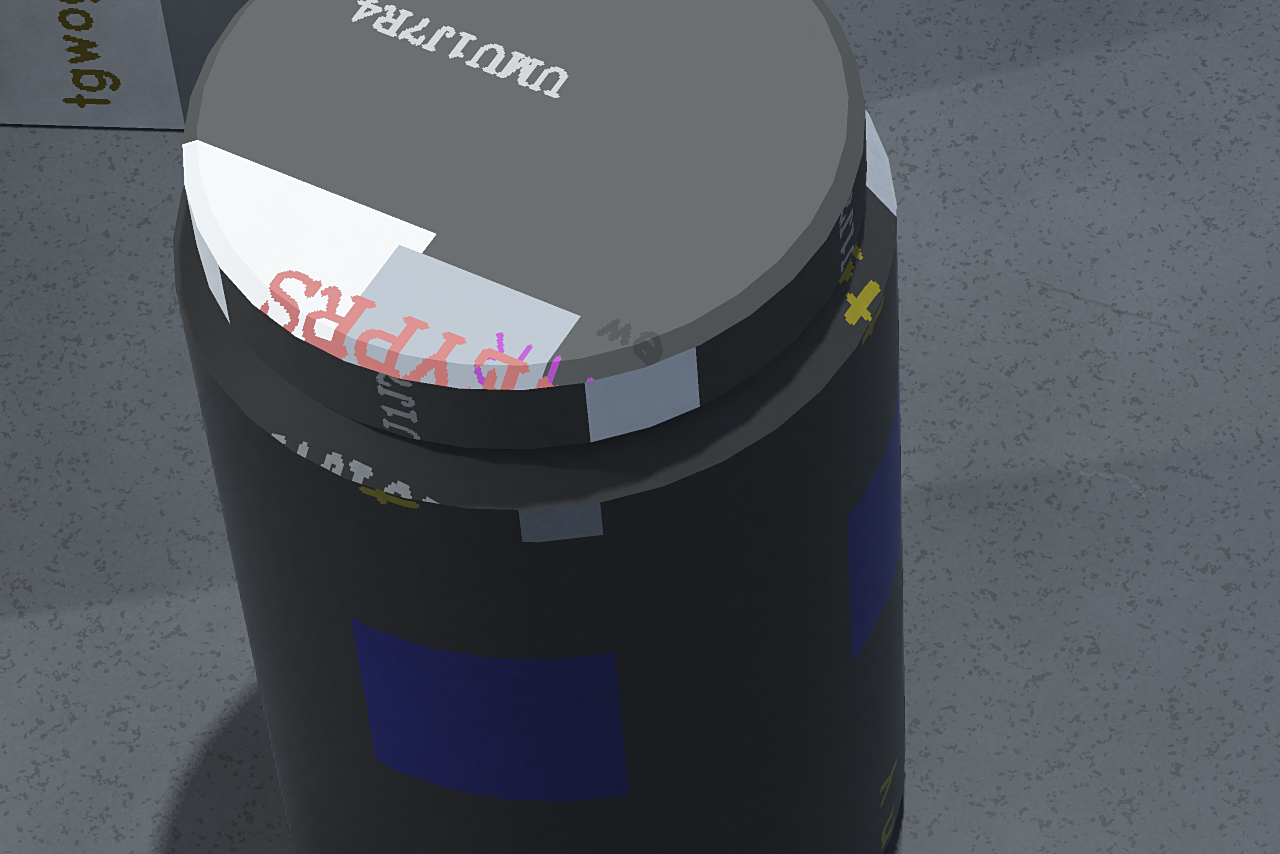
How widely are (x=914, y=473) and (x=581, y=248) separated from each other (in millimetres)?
167

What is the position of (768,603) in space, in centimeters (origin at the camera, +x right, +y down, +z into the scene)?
(1.6, 2.2, 56.1)

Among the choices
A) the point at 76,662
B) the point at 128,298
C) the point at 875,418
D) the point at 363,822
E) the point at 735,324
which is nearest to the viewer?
the point at 735,324

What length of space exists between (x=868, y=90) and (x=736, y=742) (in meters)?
0.19

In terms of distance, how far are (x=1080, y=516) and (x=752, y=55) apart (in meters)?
0.15

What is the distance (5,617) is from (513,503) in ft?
0.56

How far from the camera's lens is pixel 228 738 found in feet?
2.18

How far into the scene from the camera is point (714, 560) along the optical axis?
548 millimetres

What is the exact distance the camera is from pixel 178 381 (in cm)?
70.6

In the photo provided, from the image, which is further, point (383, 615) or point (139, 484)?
point (139, 484)

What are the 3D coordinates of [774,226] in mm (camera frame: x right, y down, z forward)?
(16, -23, 530)

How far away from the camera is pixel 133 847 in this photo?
2.141 ft

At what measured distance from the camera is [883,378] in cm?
56.0

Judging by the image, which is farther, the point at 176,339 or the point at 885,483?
the point at 176,339

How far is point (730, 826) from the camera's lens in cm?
59.3

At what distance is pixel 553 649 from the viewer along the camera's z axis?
0.55 m

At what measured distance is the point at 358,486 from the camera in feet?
1.76
